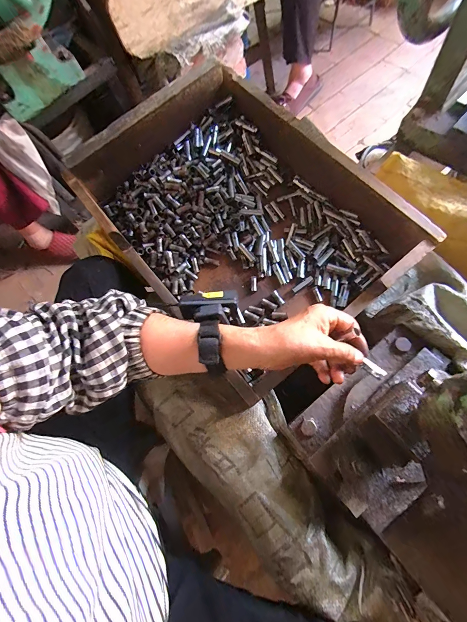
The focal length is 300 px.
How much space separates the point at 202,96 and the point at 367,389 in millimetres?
527

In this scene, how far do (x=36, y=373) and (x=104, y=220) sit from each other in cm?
26.7

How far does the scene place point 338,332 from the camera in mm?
341

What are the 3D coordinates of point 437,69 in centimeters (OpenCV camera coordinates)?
(33.1, -39.3, 48.3)

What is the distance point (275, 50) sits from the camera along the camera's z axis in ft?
4.408

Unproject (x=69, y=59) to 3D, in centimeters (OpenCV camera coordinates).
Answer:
(-39.9, -61.2, 72.2)

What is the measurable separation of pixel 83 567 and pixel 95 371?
0.161 m

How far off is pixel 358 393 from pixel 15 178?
3.172ft

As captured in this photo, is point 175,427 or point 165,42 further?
point 165,42

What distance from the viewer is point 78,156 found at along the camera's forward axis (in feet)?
1.517

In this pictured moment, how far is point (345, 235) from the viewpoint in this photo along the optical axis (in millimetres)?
463

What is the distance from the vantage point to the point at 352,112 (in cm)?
112.2

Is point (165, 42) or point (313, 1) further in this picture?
point (313, 1)

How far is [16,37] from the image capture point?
59.8 cm

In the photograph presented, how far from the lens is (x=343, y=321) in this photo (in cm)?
33.5

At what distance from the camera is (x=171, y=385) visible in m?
0.458

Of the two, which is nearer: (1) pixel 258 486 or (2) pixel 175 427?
(1) pixel 258 486

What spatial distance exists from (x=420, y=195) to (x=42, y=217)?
105.4cm

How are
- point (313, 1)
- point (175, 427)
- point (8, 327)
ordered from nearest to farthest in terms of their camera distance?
point (8, 327) → point (175, 427) → point (313, 1)

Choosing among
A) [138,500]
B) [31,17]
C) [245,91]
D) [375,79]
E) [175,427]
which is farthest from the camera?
[375,79]

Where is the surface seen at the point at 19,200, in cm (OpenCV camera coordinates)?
(-60.9, -31.6, 84.6)

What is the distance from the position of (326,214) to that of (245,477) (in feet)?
1.348

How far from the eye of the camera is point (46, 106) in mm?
751
